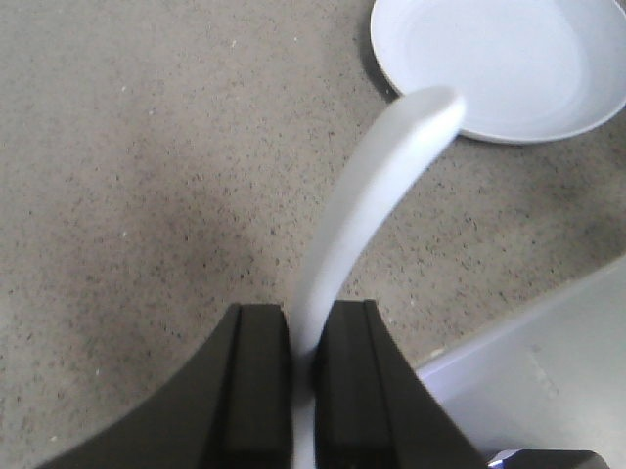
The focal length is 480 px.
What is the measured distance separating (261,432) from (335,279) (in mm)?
29

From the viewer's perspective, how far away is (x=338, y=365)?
8.9cm

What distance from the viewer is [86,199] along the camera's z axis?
38.4 centimetres

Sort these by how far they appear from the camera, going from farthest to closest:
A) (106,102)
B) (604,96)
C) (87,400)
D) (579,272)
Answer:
(106,102) → (604,96) → (579,272) → (87,400)

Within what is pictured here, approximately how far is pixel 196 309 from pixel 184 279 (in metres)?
0.024

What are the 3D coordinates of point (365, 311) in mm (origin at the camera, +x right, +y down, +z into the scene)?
(15, 22, 108)

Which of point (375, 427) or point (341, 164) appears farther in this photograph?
point (341, 164)

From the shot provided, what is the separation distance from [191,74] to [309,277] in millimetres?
391

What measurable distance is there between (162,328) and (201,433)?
0.283 meters

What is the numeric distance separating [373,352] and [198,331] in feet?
0.849

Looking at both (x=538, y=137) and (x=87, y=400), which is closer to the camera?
(x=87, y=400)

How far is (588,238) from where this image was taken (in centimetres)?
35.7

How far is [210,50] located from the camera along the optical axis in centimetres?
45.8

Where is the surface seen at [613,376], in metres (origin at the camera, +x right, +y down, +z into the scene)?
(0.207, 0.108, 0.318)

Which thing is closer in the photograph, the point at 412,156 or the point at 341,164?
the point at 412,156

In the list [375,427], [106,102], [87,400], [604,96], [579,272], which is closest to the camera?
[375,427]

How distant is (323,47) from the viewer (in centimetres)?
44.9

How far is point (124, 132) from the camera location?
1.363ft

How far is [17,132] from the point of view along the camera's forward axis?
422 mm

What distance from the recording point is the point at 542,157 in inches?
15.28

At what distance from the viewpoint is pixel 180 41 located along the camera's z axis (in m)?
0.467

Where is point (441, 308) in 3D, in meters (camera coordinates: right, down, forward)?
(0.099, 0.066, 0.337)

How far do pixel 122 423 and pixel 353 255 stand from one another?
0.045 m
